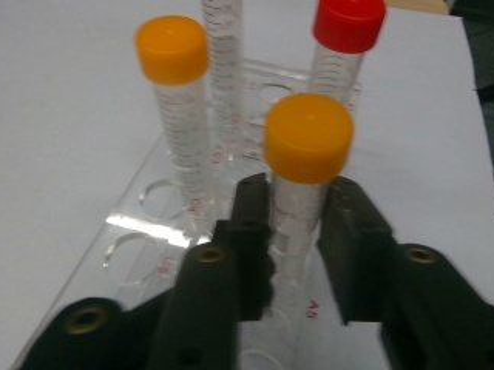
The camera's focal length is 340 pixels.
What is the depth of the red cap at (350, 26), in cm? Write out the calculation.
Actual size ≈ 1.9 cm
Edges: (314, 26), (380, 26)
Size in the image = 380 − 314 = 66 px
Distance from the camera = focal length × actual size / size in the image = 340 × 1.9 / 66 = 9.8 cm
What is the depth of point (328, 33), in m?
0.100
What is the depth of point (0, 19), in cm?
31.6
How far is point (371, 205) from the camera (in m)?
0.083
